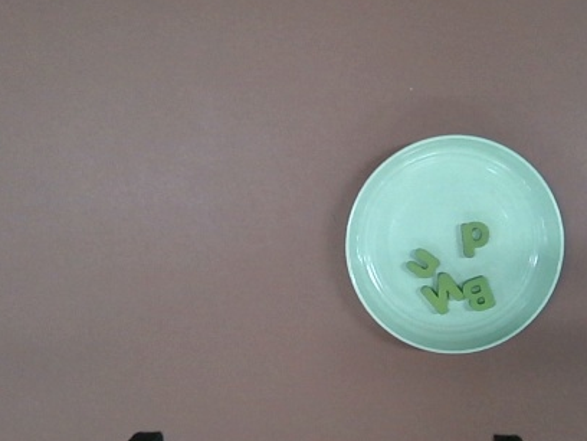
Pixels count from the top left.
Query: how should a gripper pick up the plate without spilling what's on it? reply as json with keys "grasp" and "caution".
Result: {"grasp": "pinch the rim firmly from one side", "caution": "keep it level and move slowly so nothing slides off"}
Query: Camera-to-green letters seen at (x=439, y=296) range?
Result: 51.2 cm
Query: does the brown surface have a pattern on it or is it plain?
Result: it looks plain, with no obvious pattern.
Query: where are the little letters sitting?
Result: they're on the round plate, in its lower middle part.
